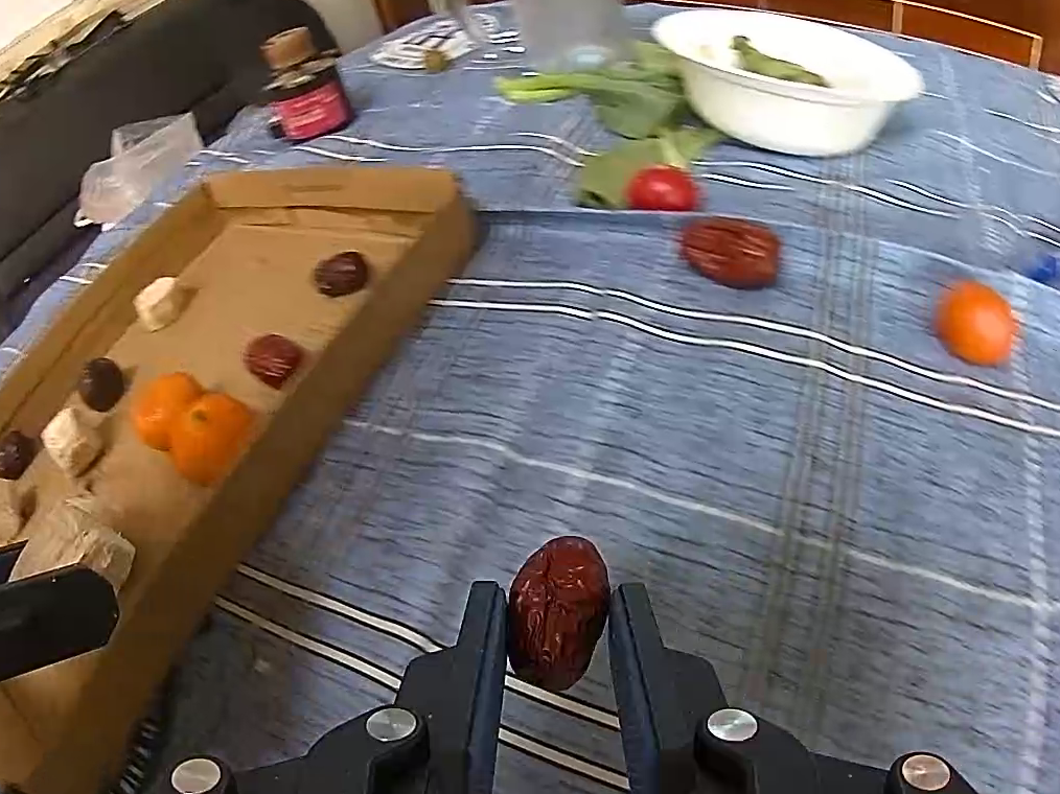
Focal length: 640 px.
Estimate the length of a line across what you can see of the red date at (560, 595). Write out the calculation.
True span ~ 3.1 cm
Edges: (526, 682), (584, 538)
Span in the image = sqrt((584 - 526)**2 + (682 - 538)**2) = 155 px
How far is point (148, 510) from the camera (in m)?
0.225
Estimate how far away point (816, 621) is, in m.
0.165
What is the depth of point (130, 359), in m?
0.295
